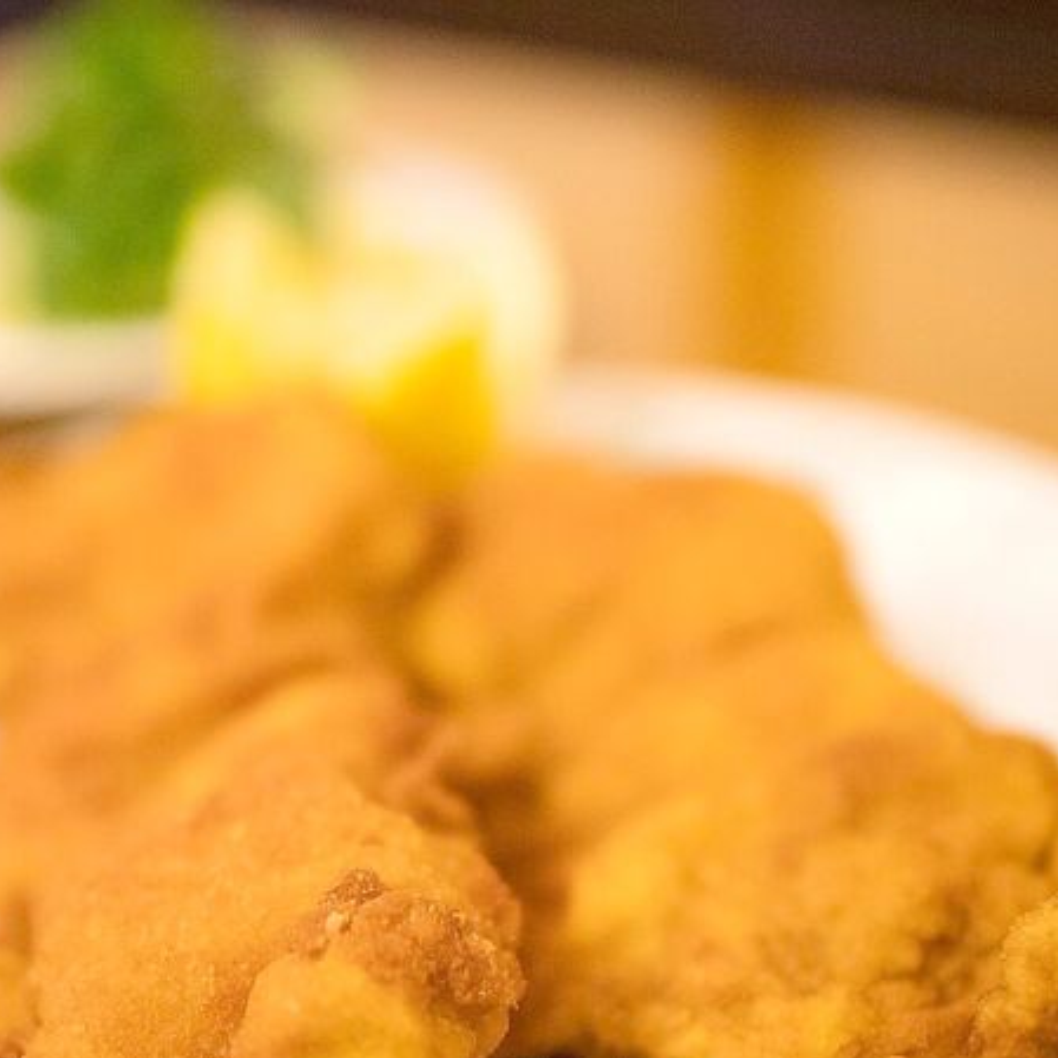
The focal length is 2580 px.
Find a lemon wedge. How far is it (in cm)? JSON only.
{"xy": [375, 309], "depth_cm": 49.5}
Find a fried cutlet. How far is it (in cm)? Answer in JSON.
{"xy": [232, 955], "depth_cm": 31.7}
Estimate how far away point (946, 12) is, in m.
0.83
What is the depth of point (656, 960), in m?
0.33
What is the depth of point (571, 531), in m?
0.41
